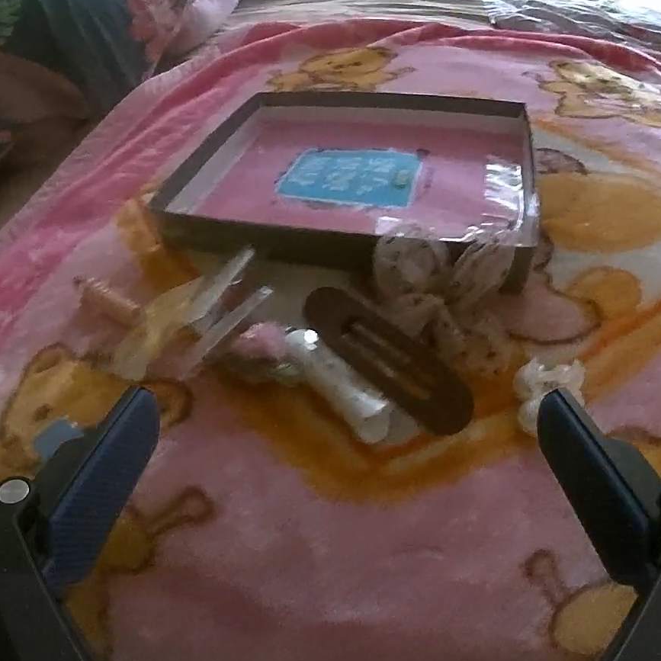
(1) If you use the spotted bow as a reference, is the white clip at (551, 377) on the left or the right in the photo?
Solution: Right
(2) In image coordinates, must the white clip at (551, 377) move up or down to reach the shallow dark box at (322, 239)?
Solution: Up
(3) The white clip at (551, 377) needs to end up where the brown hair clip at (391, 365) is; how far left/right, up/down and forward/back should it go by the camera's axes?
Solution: Left: 0.086 meters, up: 0.009 meters and forward: 0.005 meters
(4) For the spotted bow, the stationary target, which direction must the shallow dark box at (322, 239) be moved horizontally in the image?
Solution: Right
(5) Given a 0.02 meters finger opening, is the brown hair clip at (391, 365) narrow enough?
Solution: No
